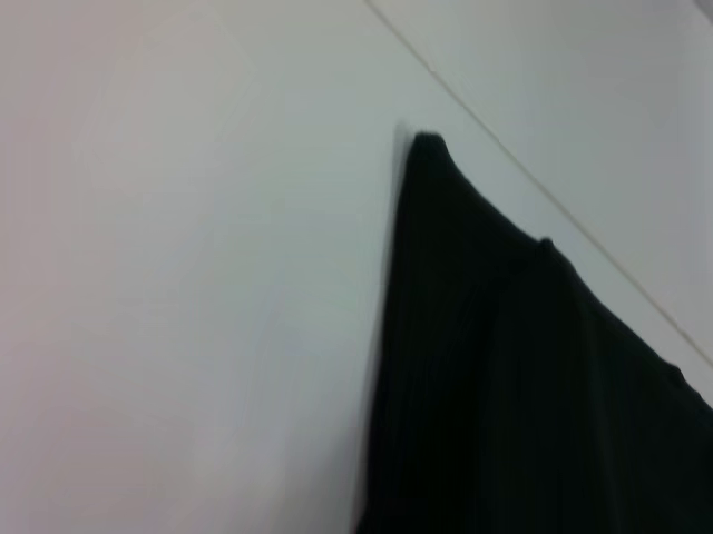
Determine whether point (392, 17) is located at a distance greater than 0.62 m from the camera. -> No.
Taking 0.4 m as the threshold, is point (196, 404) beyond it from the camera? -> No.
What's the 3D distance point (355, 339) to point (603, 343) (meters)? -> 0.184
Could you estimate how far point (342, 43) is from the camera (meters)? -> 0.278
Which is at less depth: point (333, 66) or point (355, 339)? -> point (355, 339)
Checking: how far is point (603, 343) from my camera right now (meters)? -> 0.359
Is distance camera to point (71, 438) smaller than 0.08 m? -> No.
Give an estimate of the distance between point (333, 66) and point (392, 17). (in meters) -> 0.062
